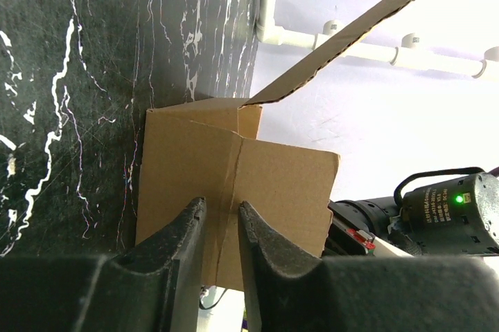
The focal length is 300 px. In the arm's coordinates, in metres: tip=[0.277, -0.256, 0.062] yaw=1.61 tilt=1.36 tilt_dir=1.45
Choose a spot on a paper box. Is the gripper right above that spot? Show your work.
Paper box: at (207, 160)
Where the gripper would land: (127, 185)
Error right in the picture ≈ 0.018 m
Error up in the picture ≈ 0.008 m
Picture right, in the arm's axes = (cos(yaw), sin(yaw)) = (cos(1.61), sin(1.61)) = (-0.039, 0.999)
Picture up, in the arm's axes = (-sin(yaw), cos(yaw)) = (-0.999, -0.039)
Move = error right × picture right + error up × picture up = 0.018 × (-0.039, 0.999) + 0.008 × (-0.999, -0.039) = (-0.009, 0.018) m
New position = tip + move = (0.277, -0.256) + (-0.009, 0.018) = (0.268, -0.238) m
Distance to move = √((-0.009)² + 0.018²) = 0.02012 m
Lined up (within 0.02 m)? 0.02012 ≥ 0.02, so no
